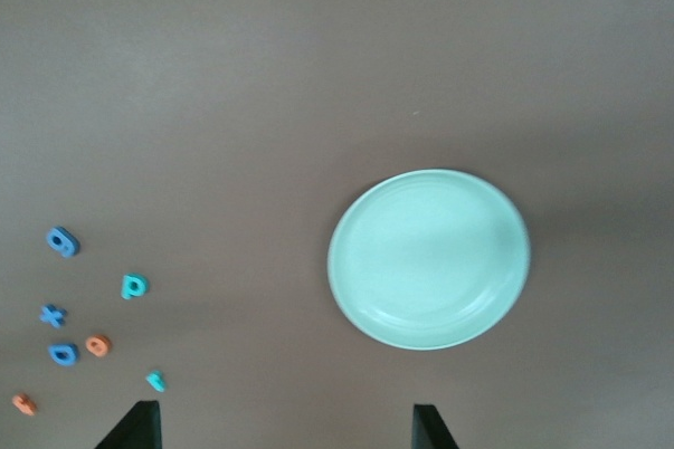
- Measured only along the gripper's pointing direction, how far away from the fingertips is the blue plate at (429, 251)?
- 0.294 meters
- how much left or right till im lined up with the blue plate
- 0.129 meters right
- wrist cam says up or down from the tool axis for the blue plate?
- up
